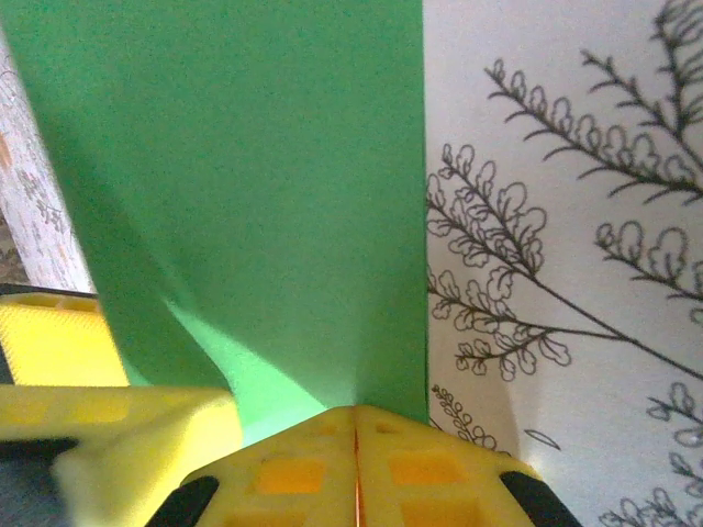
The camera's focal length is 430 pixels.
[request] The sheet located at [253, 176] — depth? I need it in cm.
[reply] The sheet located at [253, 176] sits about 8.0 centimetres away.
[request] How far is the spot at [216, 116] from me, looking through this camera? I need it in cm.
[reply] Looks like 8.0 centimetres.
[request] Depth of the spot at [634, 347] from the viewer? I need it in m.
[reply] The spot at [634, 347] sits about 0.048 metres away.
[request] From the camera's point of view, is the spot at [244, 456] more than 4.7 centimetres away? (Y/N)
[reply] Y.
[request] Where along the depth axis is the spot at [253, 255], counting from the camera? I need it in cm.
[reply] About 8.7 centimetres from the camera.
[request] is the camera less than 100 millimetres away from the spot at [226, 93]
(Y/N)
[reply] Y.
